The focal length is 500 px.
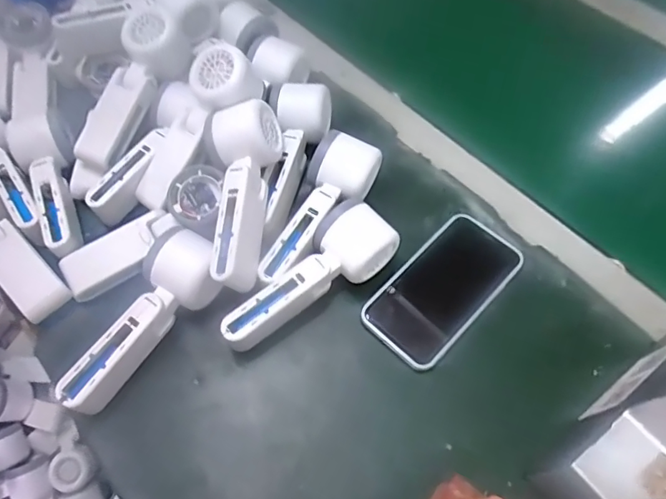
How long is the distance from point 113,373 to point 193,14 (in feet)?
1.15

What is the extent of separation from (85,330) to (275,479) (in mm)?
202

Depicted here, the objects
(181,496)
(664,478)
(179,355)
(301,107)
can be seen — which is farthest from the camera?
(301,107)

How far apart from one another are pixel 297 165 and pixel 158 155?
0.13 metres

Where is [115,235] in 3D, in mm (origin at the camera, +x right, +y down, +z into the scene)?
(-190, -12, 423)

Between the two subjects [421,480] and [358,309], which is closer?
[421,480]

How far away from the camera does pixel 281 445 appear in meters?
0.39

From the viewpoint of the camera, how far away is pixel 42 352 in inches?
15.92

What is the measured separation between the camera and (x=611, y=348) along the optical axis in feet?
1.41

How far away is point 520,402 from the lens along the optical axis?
1.322 feet

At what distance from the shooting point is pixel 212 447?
38.6 cm

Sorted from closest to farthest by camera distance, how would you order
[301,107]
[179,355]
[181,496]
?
[181,496] < [179,355] < [301,107]

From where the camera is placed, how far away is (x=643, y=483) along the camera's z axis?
309 millimetres

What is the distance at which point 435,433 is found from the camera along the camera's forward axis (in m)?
0.39

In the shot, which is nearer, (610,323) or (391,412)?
(391,412)

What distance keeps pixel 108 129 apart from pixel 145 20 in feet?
0.36

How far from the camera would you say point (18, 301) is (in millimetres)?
391

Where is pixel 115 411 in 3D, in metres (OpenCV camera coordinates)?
(-0.172, 0.128, 0.383)

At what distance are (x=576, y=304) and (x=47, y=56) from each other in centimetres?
56.8

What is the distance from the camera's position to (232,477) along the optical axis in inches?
14.82

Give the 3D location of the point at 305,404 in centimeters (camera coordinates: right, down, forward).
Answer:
(-2.3, 12.5, 40.4)

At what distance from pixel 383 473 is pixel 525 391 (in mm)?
128

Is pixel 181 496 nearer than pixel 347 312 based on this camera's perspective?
Yes
